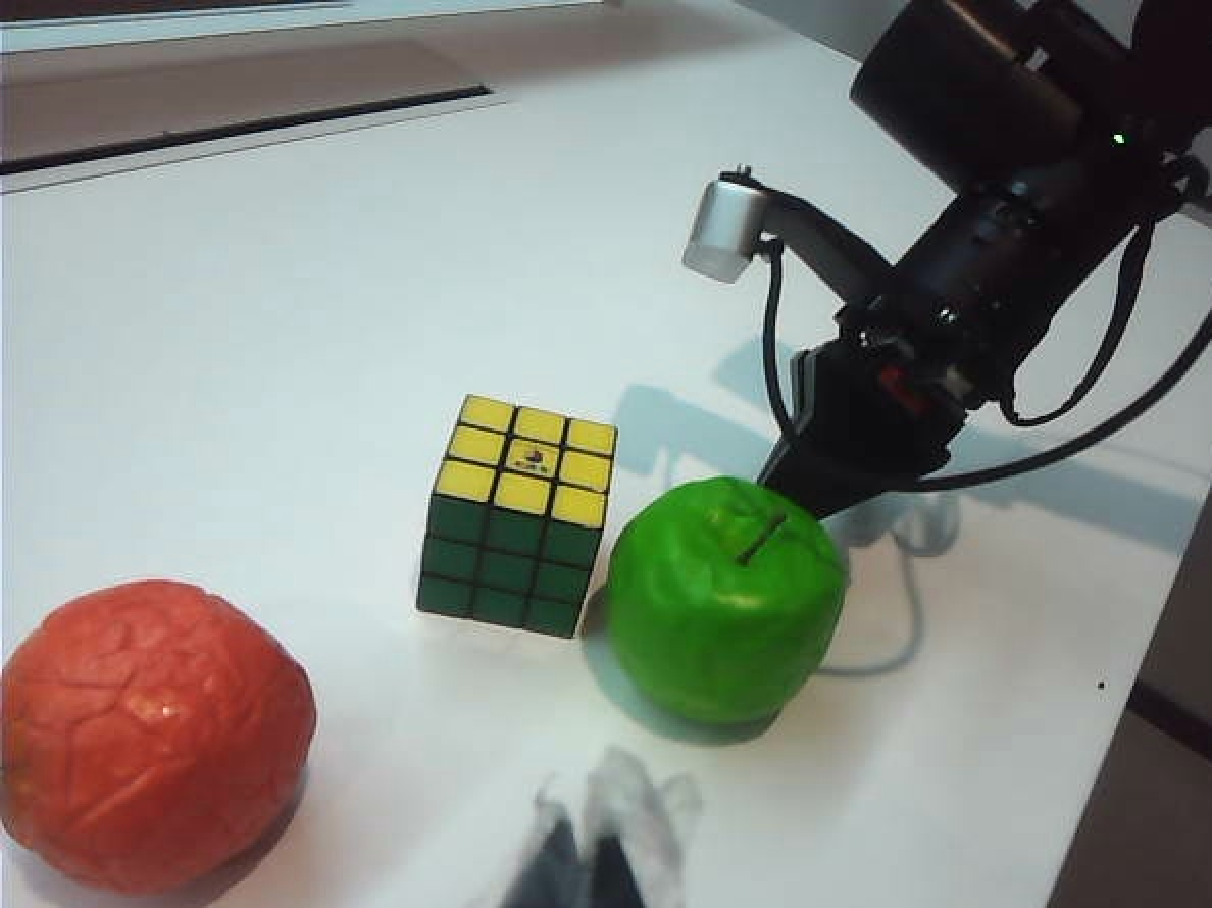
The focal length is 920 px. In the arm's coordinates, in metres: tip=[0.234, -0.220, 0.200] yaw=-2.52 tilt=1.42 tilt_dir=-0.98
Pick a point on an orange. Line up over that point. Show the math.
Orange: at (160, 719)
Spot straight below the gripper: below the picture
Error right in the picture ≈ -0.089 m
Error up in the picture ≈ 0.081 m
Picture right, in the arm's axes = (cos(yaw), sin(yaw)) = (cos(-2.52), sin(-2.52)) = (-0.813, -0.582)
Picture up, in the arm's axes = (-sin(yaw), cos(yaw)) = (0.582, -0.813)
Move = error right × picture right + error up × picture up = -0.089 × (-0.813, -0.582) + 0.081 × (0.582, -0.813) = (0.119, -0.014) m
Target = tip + move = (0.234, -0.220) + (0.119, -0.014) = (0.353, -0.234) m
Distance to move = √(0.119² + (-0.014)²) = 0.120 m
Lined up before moving (within 0.02 m)? 0.120 ≥ 0.02, so no
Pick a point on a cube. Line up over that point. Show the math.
Cube: at (519, 494)
Spot straight below the gripper: below the picture
Error right in the picture ≈ -0.023 m
Error up in the picture ≈ 0.186 m
Picture right, in the arm's axes = (cos(yaw), sin(yaw)) = (cos(-2.52), sin(-2.52)) = (-0.813, -0.582)
Picture up, in the arm's axes = (-sin(yaw), cos(yaw)) = (0.582, -0.813)
Move = error right × picture right + error up × picture up = -0.023 × (-0.813, -0.582) + 0.186 × (0.582, -0.813) = (0.127, -0.138) m
Target = tip + move = (0.234, -0.220) + (0.127, -0.138) = (0.361, -0.358) m
Distance to move = √(0.127² + (-0.138)²) = 0.188 m
Lined up before moving (within 0.02 m)? 0.188 ≥ 0.02, so no
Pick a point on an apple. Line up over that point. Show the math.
Apple: at (727, 580)
Spot straight below the gripper: below the picture
Error right in the picture ≈ 0.046 m
Error up in the picture ≈ 0.158 m
Picture right, in the arm's axes = (cos(yaw), sin(yaw)) = (cos(-2.52), sin(-2.52)) = (-0.813, -0.582)
Picture up, in the arm's axes = (-sin(yaw), cos(yaw)) = (0.582, -0.813)
Move = error right × picture right + error up × picture up = 0.046 × (-0.813, -0.582) + 0.158 × (0.582, -0.813) = (0.055, -0.155) m
Target = tip + move = (0.234, -0.220) + (0.055, -0.155) = (0.289, -0.375) m
Distance to move = √(0.055² + (-0.155)²) = 0.164 m
Lined up before moving (within 0.02 m)? 0.164 ≥ 0.02, so no
